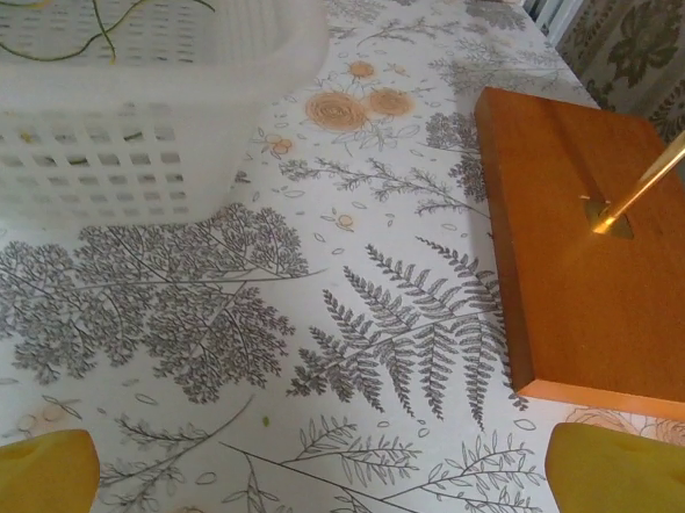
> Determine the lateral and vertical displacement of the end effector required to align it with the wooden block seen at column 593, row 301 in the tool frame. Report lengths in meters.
right: 0.132 m, down: 0.029 m
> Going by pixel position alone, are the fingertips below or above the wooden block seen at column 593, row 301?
below
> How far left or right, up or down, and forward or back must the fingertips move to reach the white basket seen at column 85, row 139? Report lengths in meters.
left: 0.076 m, up: 0.051 m, forward: 0.083 m
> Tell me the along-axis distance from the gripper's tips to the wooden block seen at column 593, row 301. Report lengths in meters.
0.120 m
